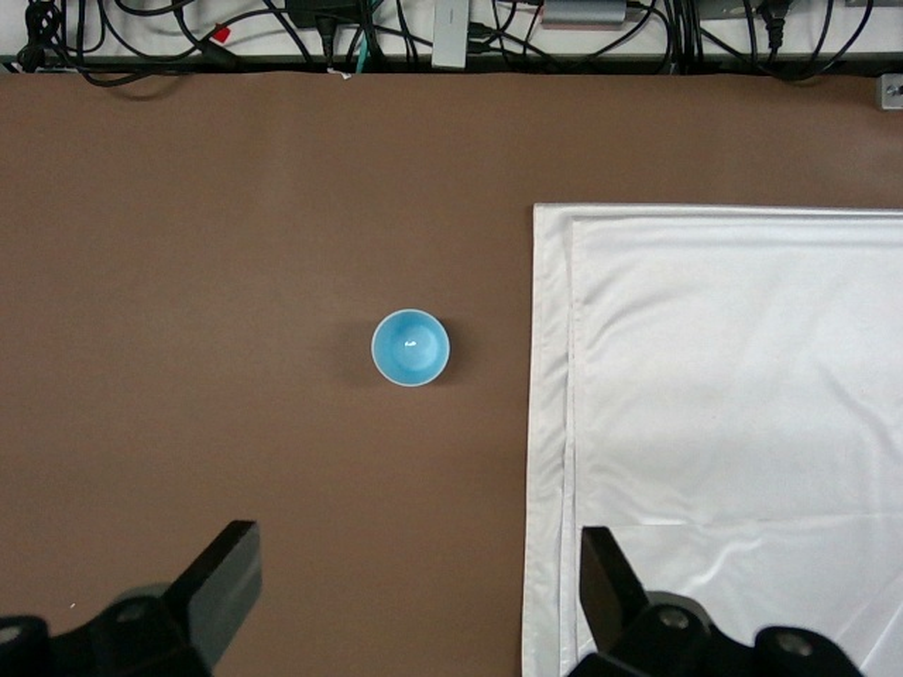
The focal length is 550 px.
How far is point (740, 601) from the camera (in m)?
0.614
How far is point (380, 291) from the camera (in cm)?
62.6
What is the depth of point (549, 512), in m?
0.619
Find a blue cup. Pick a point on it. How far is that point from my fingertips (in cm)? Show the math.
Where the fingertips would meet: pixel (421, 551), depth ≈ 16.4 cm
Blue cup: pixel (411, 349), depth ≈ 59.2 cm
Forward = object depth - fingertip depth = 59.2 - 16.4 = 42.8 cm
Right of the fingertips ≈ -3.8 cm
Down from the fingertips ≈ -5.7 cm
Total distance = √(forward² + right² + down²) = √(42.8² + (-3.8)² + (-5.7)²) = 43.3 cm
